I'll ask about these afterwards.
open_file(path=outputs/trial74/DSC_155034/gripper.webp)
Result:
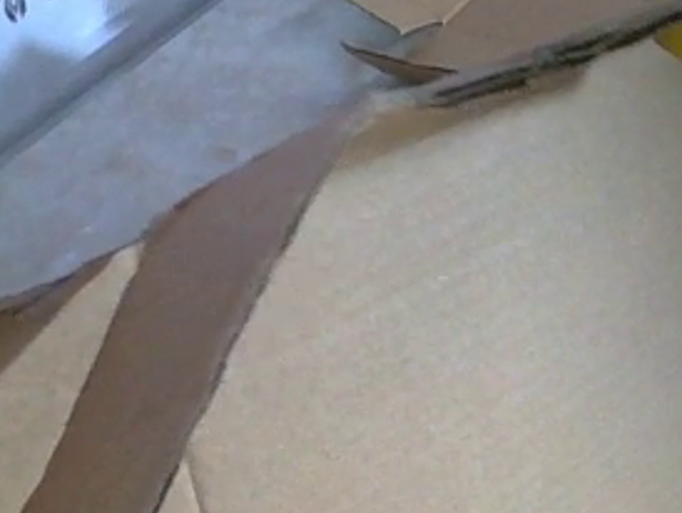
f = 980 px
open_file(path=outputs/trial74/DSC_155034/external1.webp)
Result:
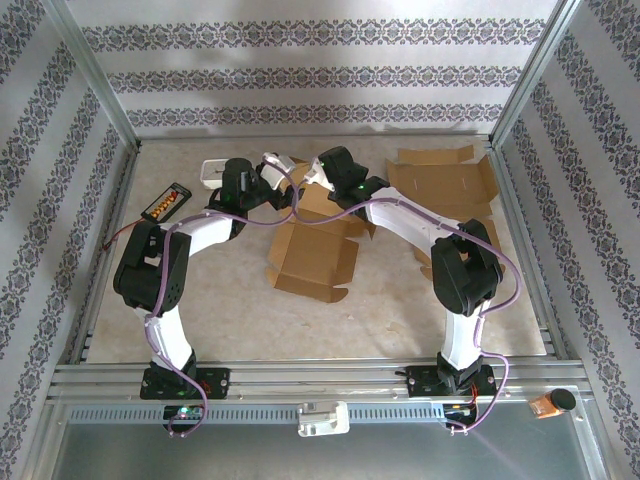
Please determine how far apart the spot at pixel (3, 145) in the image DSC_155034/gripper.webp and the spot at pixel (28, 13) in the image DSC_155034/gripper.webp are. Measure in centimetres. 6.4
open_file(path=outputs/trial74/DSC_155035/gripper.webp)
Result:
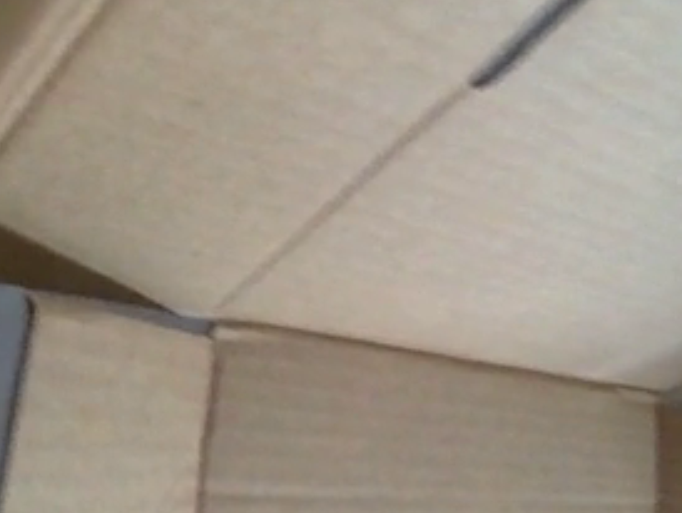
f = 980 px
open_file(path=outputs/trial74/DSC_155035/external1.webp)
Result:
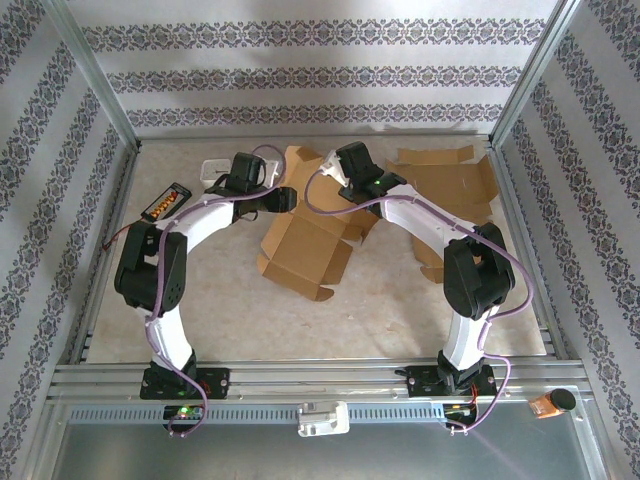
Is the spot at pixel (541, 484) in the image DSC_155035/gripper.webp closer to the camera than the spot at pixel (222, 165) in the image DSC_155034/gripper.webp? Yes.
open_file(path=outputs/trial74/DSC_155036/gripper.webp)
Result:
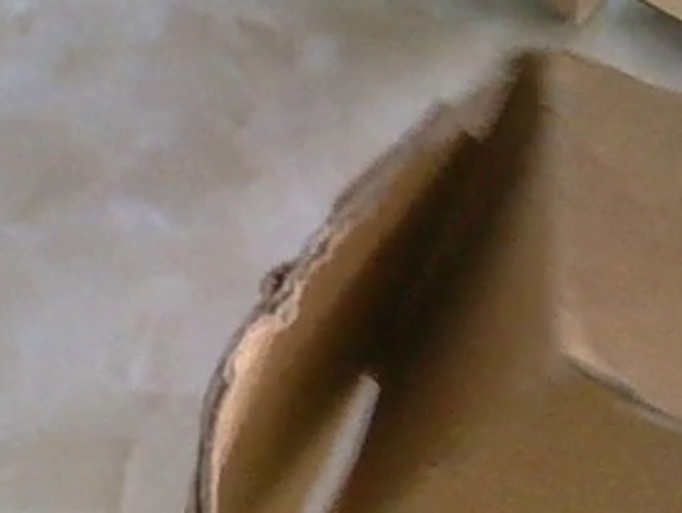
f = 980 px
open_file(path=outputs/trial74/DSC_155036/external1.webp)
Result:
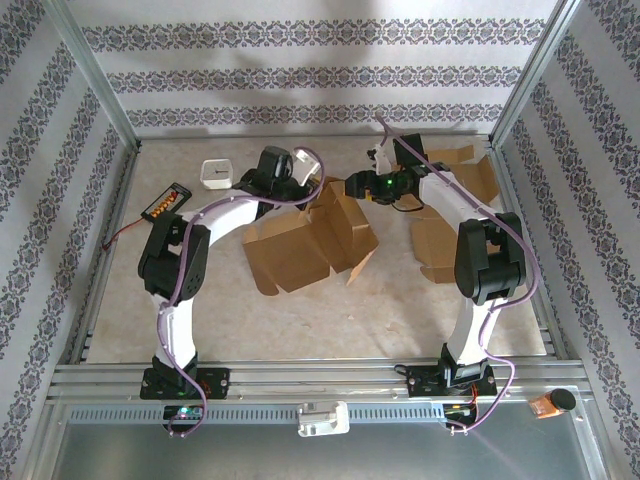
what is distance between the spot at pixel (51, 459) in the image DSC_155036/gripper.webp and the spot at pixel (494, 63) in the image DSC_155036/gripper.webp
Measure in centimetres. 18.0
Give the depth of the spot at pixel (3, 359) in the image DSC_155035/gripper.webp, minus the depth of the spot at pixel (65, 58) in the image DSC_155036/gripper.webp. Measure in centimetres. -8.4
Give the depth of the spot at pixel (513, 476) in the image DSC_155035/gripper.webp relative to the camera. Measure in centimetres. 21.1
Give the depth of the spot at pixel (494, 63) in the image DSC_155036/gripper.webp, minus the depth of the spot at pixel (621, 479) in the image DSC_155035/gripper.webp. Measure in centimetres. 6.6
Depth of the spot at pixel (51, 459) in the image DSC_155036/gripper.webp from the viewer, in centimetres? 21.5
